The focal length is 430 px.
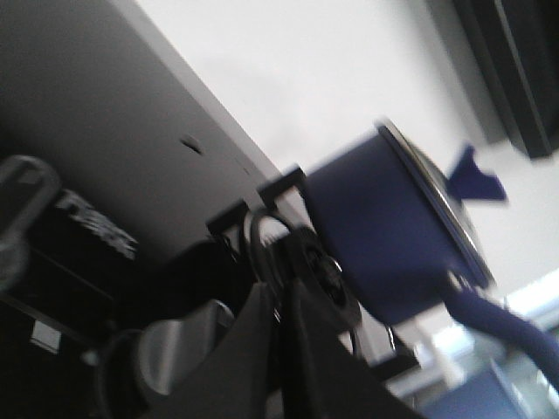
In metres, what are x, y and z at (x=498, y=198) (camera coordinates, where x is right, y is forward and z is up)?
(0.173, 0.344, -0.005)

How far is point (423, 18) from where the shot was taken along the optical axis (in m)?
0.546

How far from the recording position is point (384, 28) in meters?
0.548

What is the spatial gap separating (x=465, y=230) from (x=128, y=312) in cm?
22.4

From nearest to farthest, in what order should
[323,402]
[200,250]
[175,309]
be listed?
[323,402], [175,309], [200,250]

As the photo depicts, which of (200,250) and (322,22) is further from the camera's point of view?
(322,22)

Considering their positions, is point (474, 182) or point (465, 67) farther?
point (465, 67)

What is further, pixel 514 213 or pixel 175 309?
pixel 514 213

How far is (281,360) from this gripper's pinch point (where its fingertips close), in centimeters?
1.4

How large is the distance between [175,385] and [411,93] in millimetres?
536

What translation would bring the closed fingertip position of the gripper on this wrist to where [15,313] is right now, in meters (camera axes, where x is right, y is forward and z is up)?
(-0.101, 0.050, -0.014)

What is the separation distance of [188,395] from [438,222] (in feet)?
0.854

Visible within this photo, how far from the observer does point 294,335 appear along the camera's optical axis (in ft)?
0.282

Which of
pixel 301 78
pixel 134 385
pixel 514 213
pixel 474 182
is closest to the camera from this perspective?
pixel 134 385

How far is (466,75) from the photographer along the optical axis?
1.960ft

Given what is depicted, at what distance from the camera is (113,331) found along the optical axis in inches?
8.00

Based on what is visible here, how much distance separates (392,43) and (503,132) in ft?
0.786

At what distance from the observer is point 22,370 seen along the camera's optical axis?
0.157m

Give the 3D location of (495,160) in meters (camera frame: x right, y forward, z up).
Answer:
(0.342, 0.688, 0.051)

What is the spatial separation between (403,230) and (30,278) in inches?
8.95

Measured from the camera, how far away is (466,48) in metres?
0.574

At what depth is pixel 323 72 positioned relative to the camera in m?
0.572

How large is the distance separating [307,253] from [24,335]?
20.7cm

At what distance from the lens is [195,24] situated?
519mm

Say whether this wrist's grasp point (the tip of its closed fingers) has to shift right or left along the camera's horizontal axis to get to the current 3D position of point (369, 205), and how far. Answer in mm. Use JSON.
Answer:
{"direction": "right", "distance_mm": 67}

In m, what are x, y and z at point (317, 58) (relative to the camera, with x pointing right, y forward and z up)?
(0.049, 0.560, 0.173)

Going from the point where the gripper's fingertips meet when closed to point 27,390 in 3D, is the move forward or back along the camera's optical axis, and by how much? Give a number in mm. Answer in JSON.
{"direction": "forward", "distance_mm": 38}
